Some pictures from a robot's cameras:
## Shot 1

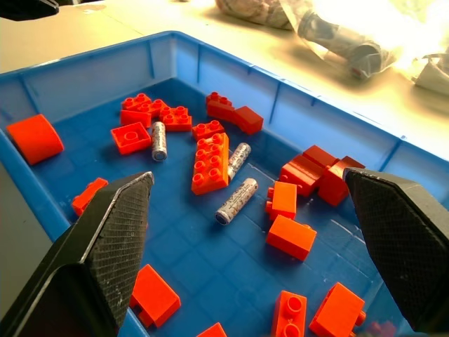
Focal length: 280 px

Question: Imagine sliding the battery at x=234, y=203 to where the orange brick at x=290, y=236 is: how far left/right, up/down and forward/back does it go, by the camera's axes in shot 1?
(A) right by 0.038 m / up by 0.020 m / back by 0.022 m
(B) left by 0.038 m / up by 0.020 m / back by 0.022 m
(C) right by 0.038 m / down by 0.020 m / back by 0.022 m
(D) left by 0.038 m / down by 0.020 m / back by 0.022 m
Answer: C

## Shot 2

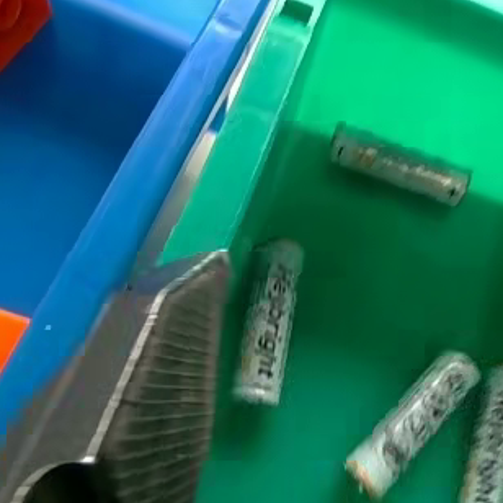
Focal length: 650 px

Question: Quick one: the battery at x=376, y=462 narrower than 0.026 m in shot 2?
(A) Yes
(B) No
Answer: A

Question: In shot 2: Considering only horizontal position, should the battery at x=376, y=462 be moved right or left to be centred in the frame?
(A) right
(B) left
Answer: B

